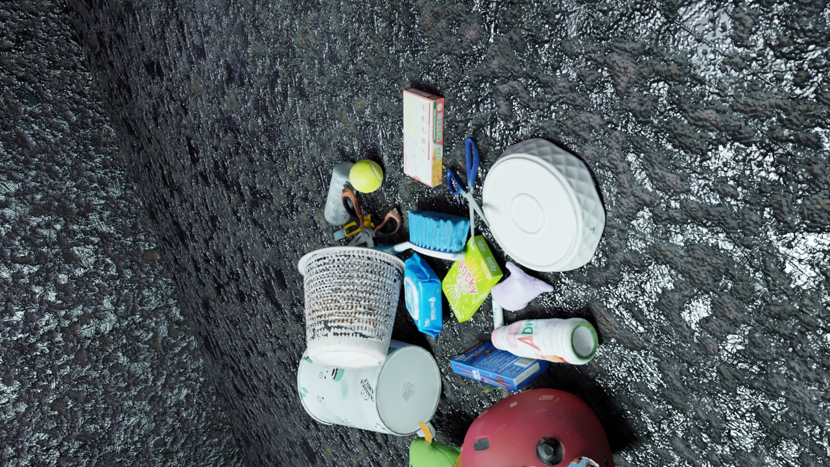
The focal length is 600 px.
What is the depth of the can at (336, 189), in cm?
126.8
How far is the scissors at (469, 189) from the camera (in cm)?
94.7
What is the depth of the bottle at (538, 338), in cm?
95.0
